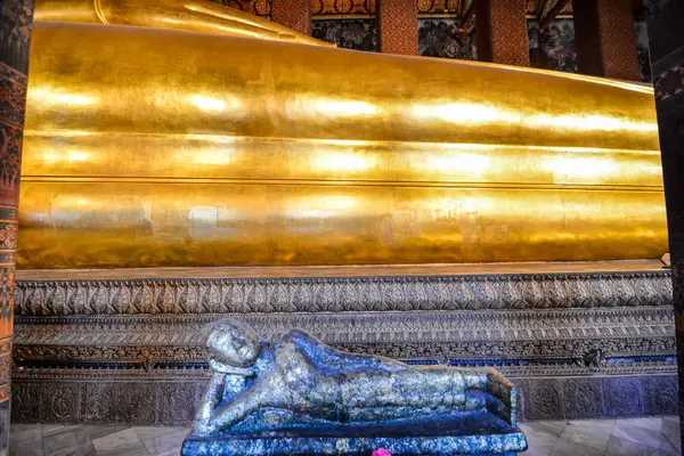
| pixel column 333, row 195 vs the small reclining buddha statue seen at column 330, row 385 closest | the small reclining buddha statue seen at column 330, row 385 |
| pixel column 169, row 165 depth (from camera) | 2.91 meters |
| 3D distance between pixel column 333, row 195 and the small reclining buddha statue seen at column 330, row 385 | 1.20 meters |
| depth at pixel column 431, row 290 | 2.77 meters |
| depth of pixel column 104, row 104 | 2.92 meters |
